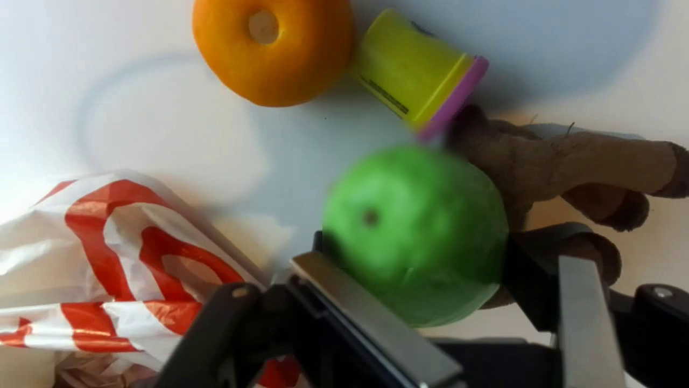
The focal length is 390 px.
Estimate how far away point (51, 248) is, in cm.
23.1
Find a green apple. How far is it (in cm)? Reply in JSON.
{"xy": [414, 226], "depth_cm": 12.6}
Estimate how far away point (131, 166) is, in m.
0.249
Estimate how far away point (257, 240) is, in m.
0.260
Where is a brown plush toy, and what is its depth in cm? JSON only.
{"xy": [565, 161], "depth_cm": 17.2}
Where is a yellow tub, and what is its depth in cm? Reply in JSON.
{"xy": [403, 70], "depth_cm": 18.4}
